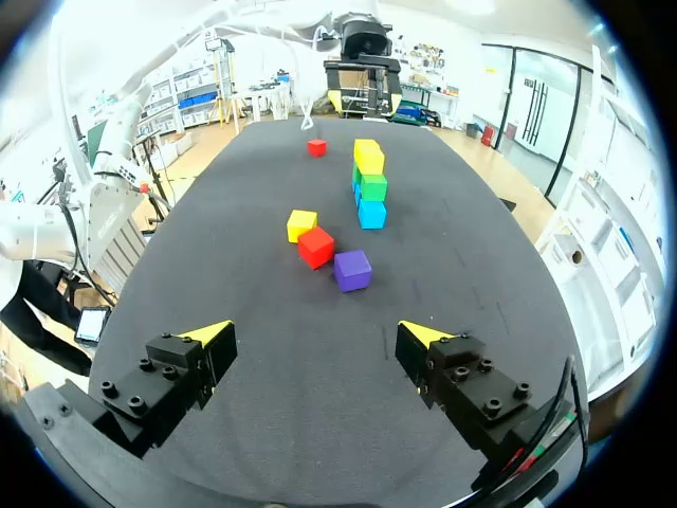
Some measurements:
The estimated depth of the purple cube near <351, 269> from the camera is 0.216 meters.
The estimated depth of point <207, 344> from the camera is 0.076 meters.
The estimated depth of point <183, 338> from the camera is 0.071 meters.
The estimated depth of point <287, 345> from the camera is 0.190 meters.
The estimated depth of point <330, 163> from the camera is 0.444 meters.
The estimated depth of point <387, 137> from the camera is 0.587 meters.
